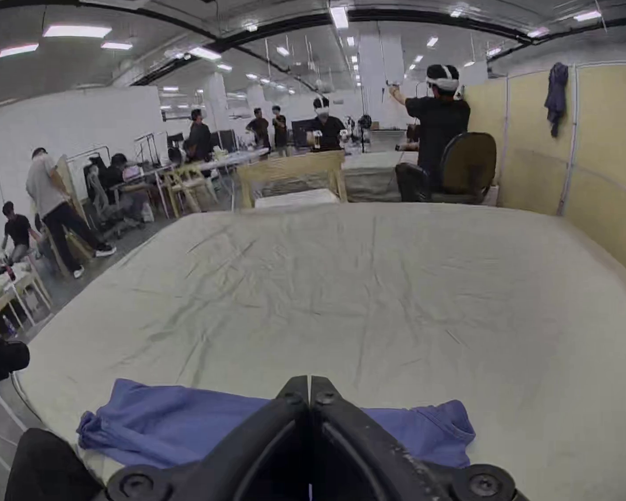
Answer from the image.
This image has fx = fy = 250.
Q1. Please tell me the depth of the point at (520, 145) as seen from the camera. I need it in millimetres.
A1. approx. 1524 mm

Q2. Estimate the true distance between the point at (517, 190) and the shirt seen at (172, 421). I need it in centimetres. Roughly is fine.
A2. approx. 253 cm

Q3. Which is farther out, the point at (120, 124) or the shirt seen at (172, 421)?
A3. the point at (120, 124)

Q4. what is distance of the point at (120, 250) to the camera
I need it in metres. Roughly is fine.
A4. approx. 2.47 m

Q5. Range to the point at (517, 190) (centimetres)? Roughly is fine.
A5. approx. 166 cm

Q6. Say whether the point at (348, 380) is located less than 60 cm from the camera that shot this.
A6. yes

